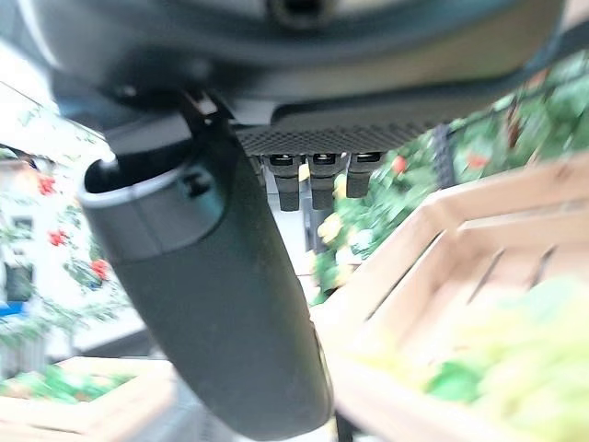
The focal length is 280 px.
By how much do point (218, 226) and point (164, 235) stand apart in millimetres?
10

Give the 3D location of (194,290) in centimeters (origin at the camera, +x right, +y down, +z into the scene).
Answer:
(-2.1, 1.3, 5.9)

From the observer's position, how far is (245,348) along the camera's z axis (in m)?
0.066

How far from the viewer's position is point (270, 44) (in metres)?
0.045

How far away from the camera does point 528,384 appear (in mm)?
165

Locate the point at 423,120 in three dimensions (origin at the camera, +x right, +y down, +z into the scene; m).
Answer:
(0.026, -0.021, 0.055)

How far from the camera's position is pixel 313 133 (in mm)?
65

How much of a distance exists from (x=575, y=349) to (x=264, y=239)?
0.213m

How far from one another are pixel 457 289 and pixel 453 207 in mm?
144

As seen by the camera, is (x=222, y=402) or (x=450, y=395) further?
(x=450, y=395)

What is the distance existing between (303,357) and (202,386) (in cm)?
2.7

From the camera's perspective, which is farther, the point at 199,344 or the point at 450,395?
the point at 450,395

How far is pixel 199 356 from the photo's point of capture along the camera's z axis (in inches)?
2.61

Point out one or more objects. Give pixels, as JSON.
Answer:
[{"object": "green grapes", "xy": [515, 350]}]

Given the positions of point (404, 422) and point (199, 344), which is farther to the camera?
point (404, 422)

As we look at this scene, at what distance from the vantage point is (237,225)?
58 millimetres

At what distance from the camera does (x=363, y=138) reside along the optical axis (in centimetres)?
7.0

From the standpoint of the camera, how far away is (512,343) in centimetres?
19.4
